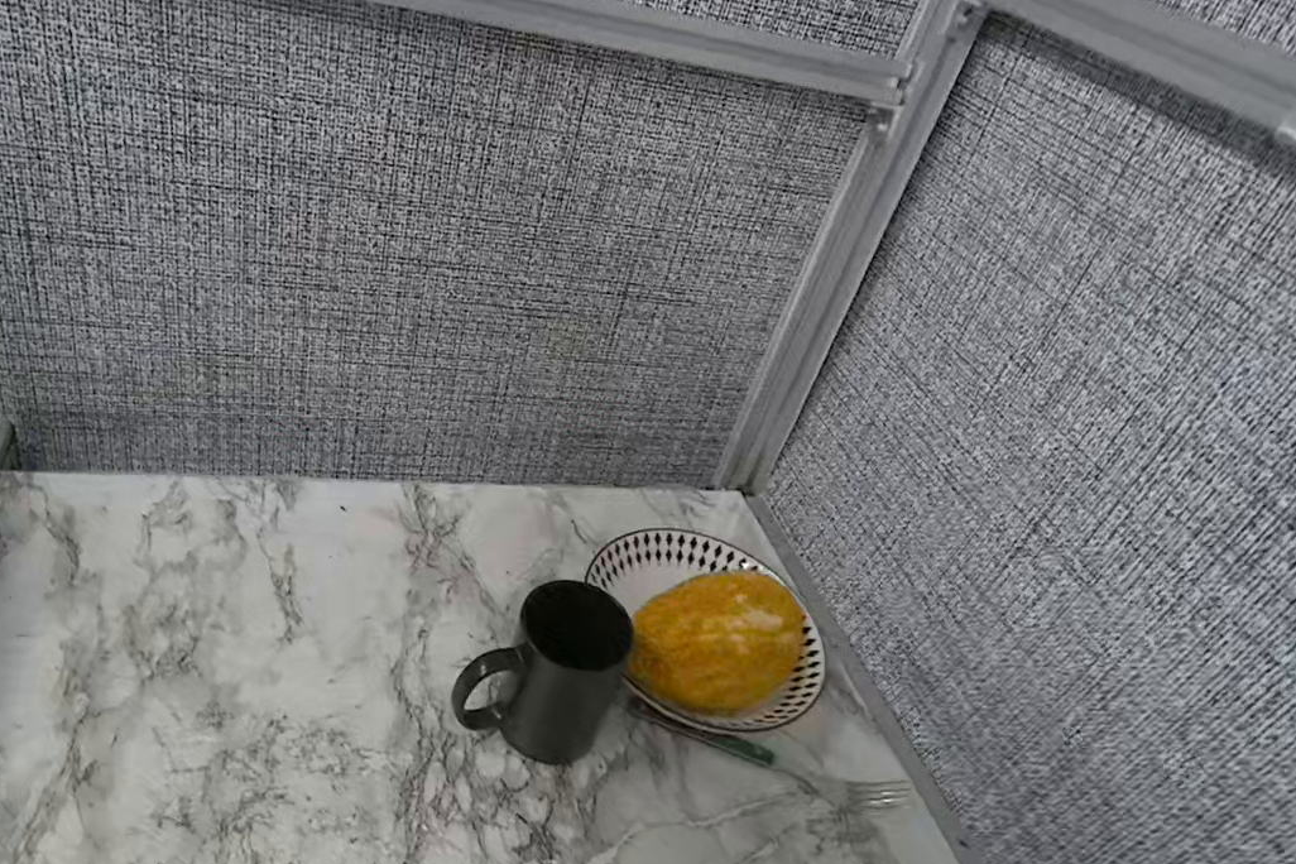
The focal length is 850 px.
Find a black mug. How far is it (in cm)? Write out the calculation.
Pixel: (536, 721)
Opposite edges: (509, 743), (588, 584)
Span in the image = √((588 − 509)² + (743 − 584)²) = 178 px
Actual span ≈ 12.0 cm
Depth = focal length × actual span / span in the image = 850 × 12.0 / 178 = 57.3 cm
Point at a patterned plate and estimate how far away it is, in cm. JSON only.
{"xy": [646, 558], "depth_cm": 76.9}
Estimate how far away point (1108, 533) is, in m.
0.590
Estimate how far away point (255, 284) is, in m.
0.718
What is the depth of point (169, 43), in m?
0.598
